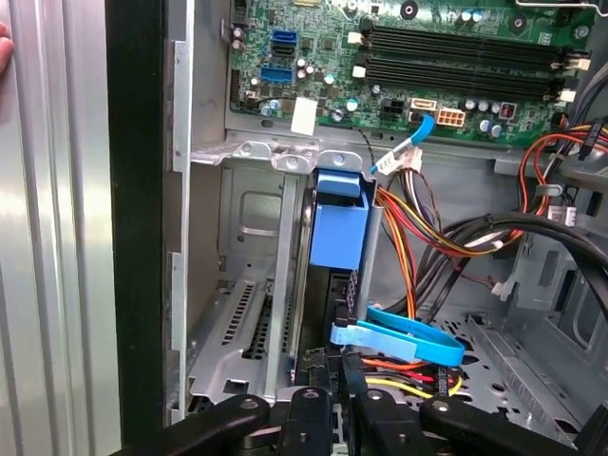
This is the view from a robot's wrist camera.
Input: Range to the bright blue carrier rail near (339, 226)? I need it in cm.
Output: About 15.6 centimeters.
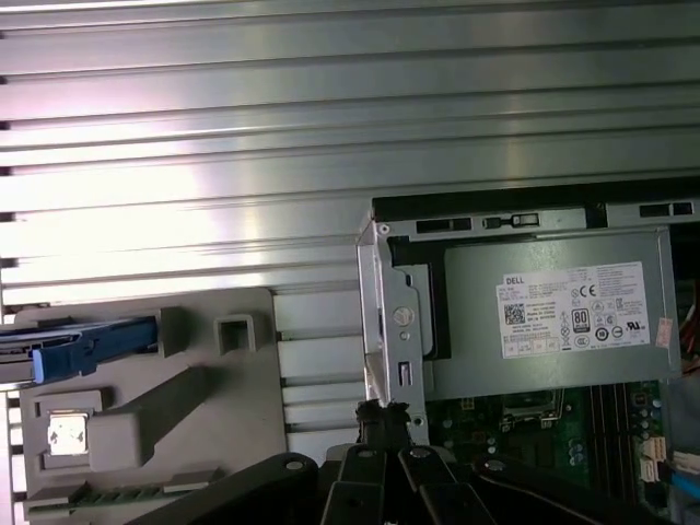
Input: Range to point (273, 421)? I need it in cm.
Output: About 36.5 centimeters.
